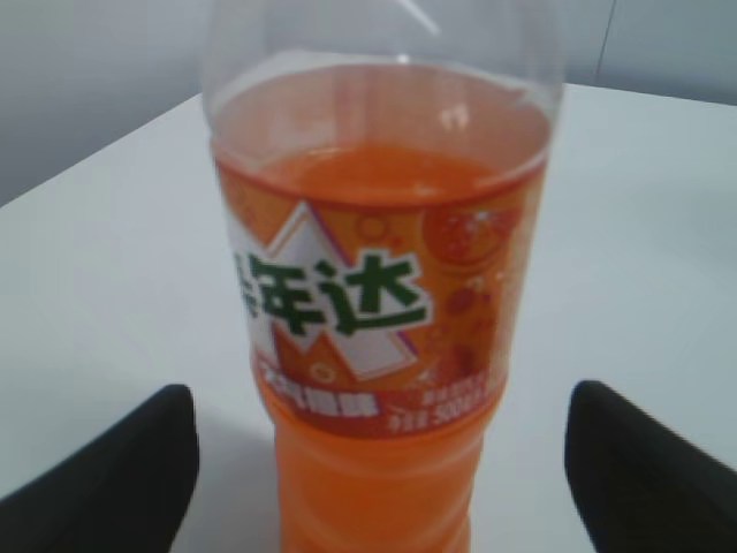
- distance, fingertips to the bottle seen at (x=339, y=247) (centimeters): 5
